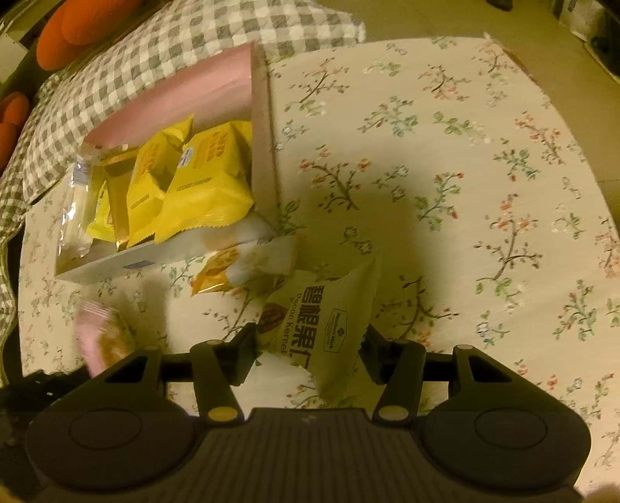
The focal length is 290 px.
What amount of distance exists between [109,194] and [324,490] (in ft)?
0.917

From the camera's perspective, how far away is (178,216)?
0.166 meters

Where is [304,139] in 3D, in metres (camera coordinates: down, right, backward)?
(-0.102, -0.002, -0.223)

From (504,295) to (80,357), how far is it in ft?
1.338

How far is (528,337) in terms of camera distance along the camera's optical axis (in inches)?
5.85

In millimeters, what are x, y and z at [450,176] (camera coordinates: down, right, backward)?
(-64, 107, -188)

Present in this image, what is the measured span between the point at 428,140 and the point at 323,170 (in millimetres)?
88

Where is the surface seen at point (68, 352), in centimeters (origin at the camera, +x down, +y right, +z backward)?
(10.7, -28.6, -24.5)

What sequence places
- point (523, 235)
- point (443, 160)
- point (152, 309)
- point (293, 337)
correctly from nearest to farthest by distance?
point (293, 337) < point (523, 235) < point (443, 160) < point (152, 309)

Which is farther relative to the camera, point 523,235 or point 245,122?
point 245,122

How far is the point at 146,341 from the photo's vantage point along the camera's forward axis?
218 mm

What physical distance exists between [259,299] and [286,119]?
0.158m

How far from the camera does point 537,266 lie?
0.517 feet

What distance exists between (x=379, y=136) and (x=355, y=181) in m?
0.047

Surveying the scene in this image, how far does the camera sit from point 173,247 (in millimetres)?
193

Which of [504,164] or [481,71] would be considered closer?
[504,164]

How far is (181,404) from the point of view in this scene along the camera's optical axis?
0.188m

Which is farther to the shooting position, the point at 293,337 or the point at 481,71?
the point at 481,71

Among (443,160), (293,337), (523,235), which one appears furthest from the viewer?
(443,160)

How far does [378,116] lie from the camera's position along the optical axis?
8.41 inches

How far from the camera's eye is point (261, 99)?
207 mm

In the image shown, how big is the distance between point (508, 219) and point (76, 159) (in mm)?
374

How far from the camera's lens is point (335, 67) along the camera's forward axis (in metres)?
0.238
